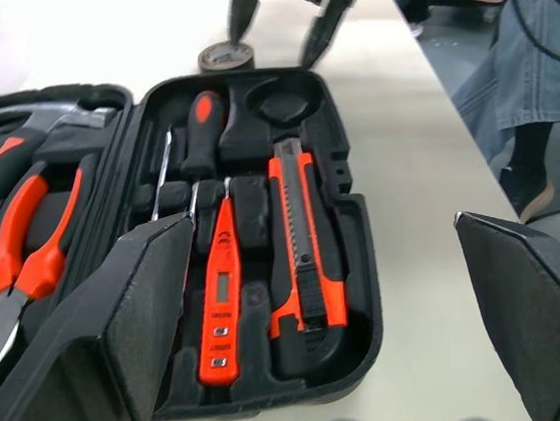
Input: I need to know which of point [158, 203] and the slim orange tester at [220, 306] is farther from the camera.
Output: point [158, 203]
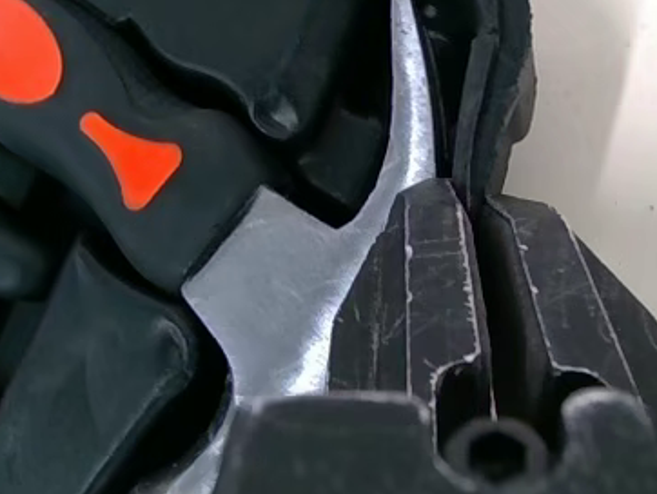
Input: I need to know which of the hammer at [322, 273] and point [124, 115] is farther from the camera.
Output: point [124, 115]
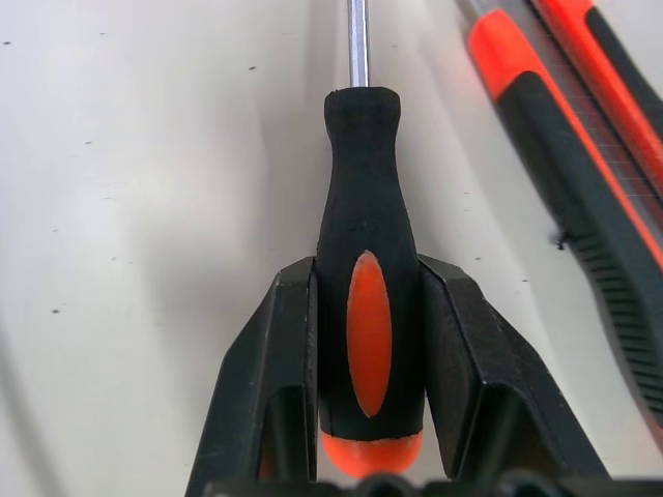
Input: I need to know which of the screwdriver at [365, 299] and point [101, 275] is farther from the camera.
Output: point [101, 275]
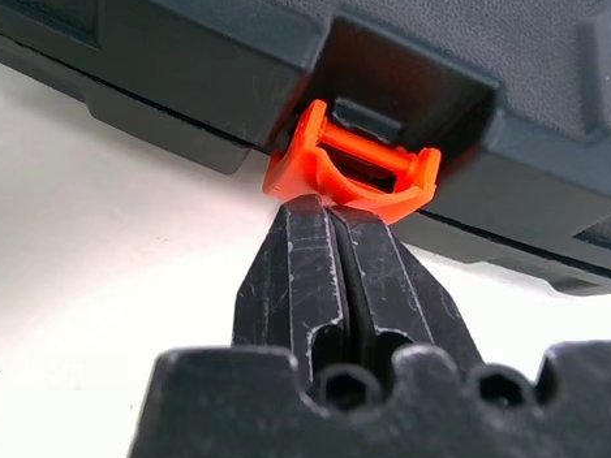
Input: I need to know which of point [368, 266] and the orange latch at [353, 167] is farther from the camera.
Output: orange latch at [353, 167]
